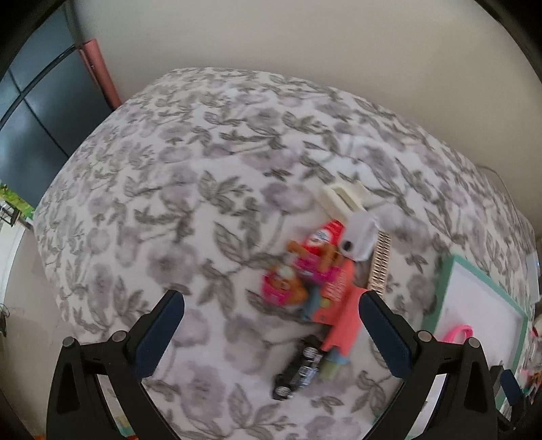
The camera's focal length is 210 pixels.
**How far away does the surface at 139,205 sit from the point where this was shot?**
Around 27.2 centimeters.

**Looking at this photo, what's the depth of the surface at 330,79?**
The camera is 38.0 centimeters from the surface at 330,79.

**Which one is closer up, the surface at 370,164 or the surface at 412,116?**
The nearer one is the surface at 370,164.

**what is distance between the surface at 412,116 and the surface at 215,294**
They're about 51.7 centimeters apart.

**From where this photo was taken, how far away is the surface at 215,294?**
It's about 21.6 centimeters away.

